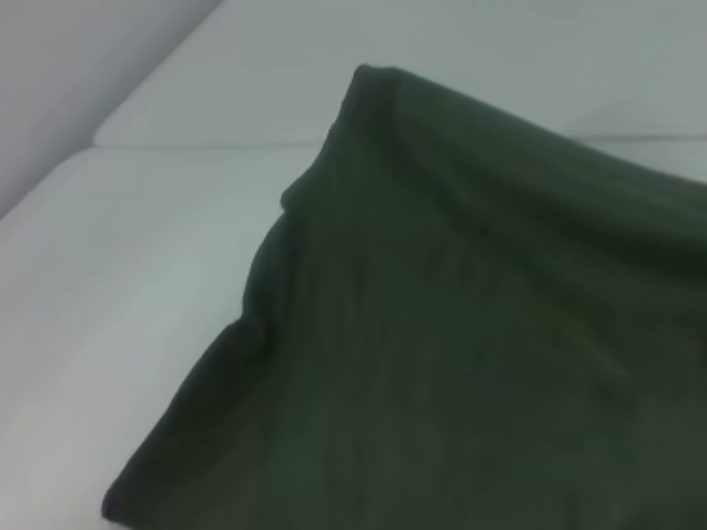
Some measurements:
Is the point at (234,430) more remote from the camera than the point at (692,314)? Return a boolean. True
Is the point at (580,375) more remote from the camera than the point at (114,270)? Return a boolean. False
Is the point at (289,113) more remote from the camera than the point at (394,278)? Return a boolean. True
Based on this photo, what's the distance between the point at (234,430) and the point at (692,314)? 21.8 centimetres
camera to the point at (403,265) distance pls 57.5 centimetres
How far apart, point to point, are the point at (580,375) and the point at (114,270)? 40.5 centimetres
